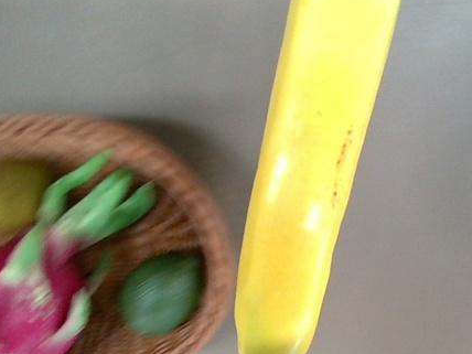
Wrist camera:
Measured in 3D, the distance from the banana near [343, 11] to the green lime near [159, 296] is 30 centimeters.
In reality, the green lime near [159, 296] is 7 centimeters wide.
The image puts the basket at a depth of 40 centimeters.
